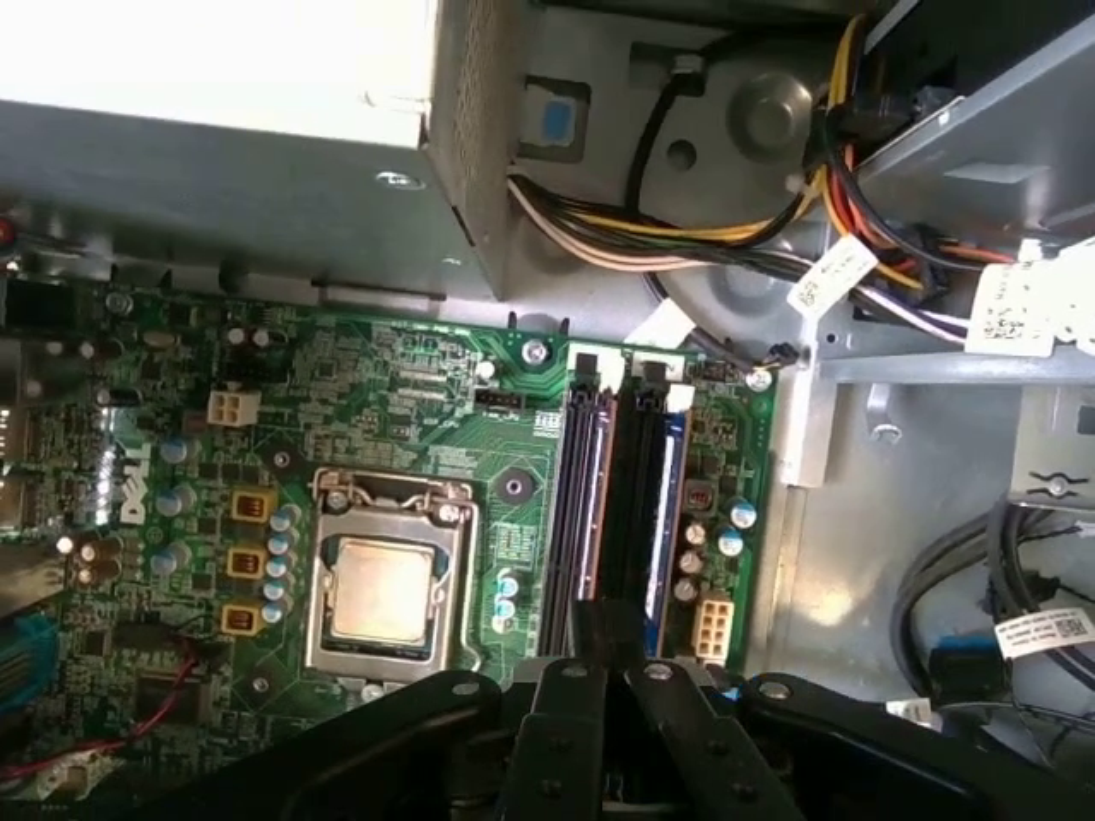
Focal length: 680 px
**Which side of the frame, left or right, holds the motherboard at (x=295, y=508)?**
Left

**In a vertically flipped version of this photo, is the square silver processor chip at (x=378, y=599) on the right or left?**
Left

